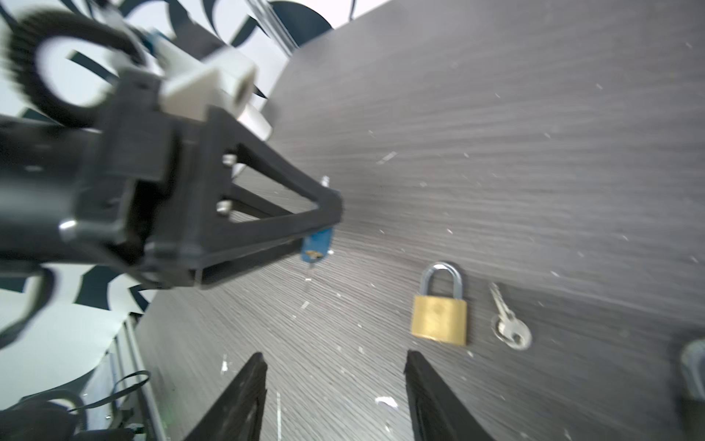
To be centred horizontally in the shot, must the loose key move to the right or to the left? left
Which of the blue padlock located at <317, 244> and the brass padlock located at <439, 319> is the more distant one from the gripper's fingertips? the brass padlock
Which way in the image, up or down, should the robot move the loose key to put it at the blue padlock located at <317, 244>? up
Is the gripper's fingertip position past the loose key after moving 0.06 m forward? yes
